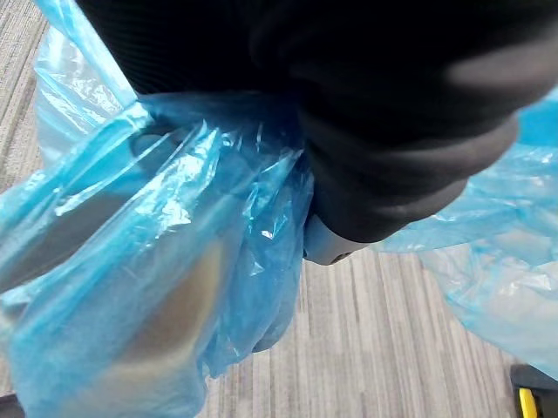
- Find the distance between the spot at x=411, y=401 and the camera. (in centimetres) Just the number.
= 83.4
- Find the distance between the bag near x=166, y=271 and the camera. (in centimetres) Just the number.
= 7.7
- Find the distance between the spot at x=173, y=331 and the camera. (in centimetres) Just the number.
= 8.1
- Find the distance between the spot at x=471, y=107 and the camera. (in centimetres) Just the number.
= 4.1
- Find the distance between the spot at x=285, y=155 and the camera. (in centimetres) Just the number.
= 6.5
